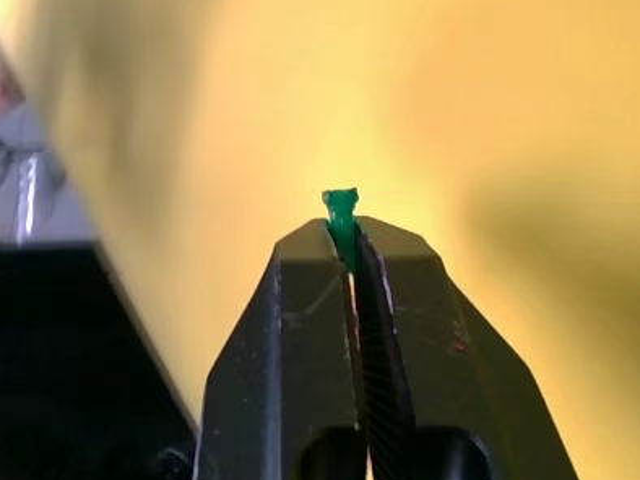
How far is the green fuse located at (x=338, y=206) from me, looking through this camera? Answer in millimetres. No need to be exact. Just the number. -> 96
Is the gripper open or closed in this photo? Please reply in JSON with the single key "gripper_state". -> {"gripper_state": "closed"}
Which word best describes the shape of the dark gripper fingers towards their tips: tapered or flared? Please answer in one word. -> Tapered
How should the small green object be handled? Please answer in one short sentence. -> Grip it gently but securely so that it is neither crushed nor dropped.
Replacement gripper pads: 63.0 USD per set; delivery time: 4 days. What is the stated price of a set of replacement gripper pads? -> 63.0 USD per set
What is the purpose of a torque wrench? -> Tightening fasteners to a specified torque
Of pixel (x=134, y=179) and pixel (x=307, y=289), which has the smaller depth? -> pixel (x=307, y=289)
